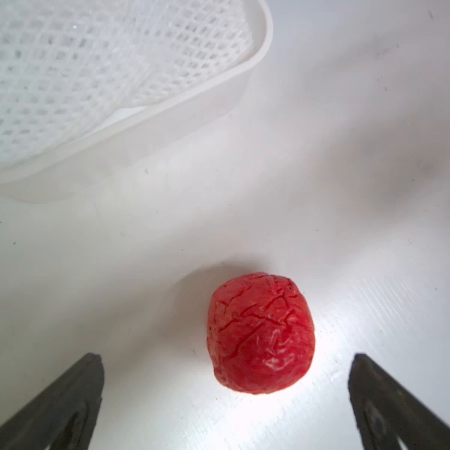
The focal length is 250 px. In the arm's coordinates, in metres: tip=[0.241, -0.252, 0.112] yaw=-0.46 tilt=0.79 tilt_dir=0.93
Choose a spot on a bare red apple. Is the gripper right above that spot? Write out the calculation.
Bare red apple: at (260, 332)
Going straight down, the gripper lands at: (208, 343)
Offset right in the image ≈ 0.026 m
Offset up in the image ≈ 0.008 m
Image right, in the arm's axes = (cos(yaw), sin(yaw)) = (cos(-0.46), sin(-0.46)) = (0.896, -0.444)
Image up, in the arm's axes = (-sin(yaw), cos(yaw)) = (0.444, 0.896)
Move = offset right × image right + offset up × image up = 0.026 × (0.896, -0.444) + 0.008 × (0.444, 0.896) = (0.027, -0.004) m
Goal = tip + move = (0.241, -0.252) + (0.027, -0.004) = (0.268, -0.256) m
Length of the move = √(0.027² + (-0.004)²) = 0.027 m
Lined up (within 0.02 m)? 0.027 ≥ 0.02, so no
